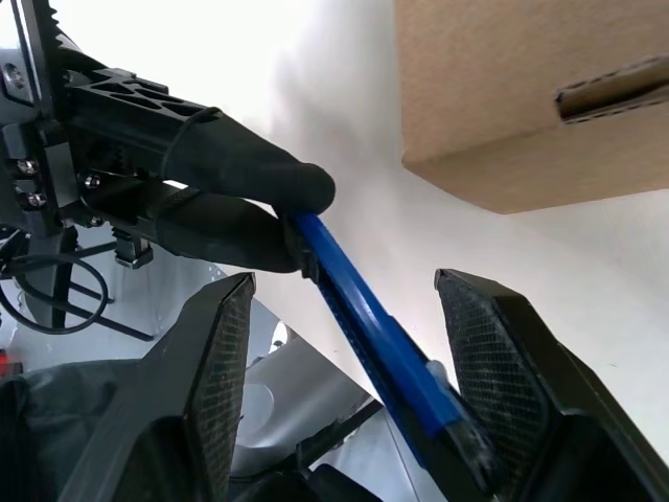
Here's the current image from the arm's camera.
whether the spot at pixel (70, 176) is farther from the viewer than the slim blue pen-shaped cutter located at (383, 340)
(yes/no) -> Yes
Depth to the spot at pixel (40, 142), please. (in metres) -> 0.12 m
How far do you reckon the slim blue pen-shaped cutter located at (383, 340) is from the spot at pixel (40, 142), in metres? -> 0.11 m
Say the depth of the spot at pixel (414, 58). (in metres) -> 0.09 m
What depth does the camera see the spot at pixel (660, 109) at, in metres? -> 0.06 m
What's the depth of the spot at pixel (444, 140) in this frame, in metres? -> 0.09 m
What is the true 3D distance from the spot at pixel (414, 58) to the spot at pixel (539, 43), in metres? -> 0.03 m
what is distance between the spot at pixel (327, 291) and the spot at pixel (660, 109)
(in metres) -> 0.07 m
